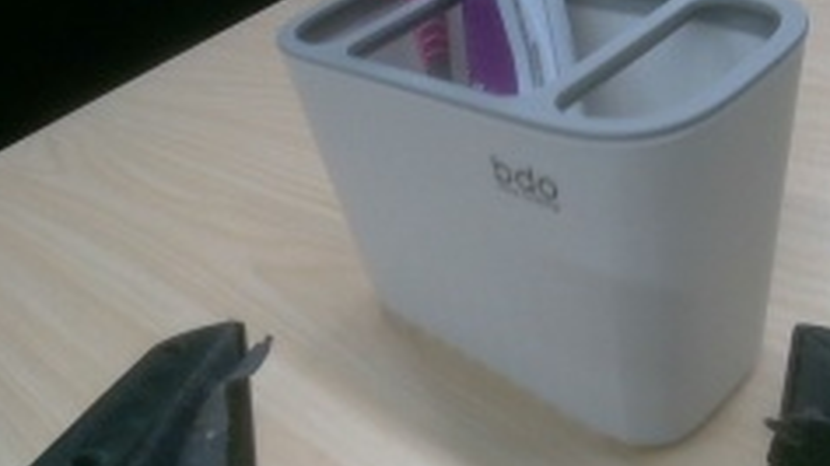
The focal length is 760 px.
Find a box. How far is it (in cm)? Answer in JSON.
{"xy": [562, 208], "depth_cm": 17.6}
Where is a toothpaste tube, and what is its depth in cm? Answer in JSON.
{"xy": [520, 43], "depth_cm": 21.9}
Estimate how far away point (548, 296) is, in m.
0.205
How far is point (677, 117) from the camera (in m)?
0.153
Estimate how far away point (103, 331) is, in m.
0.337
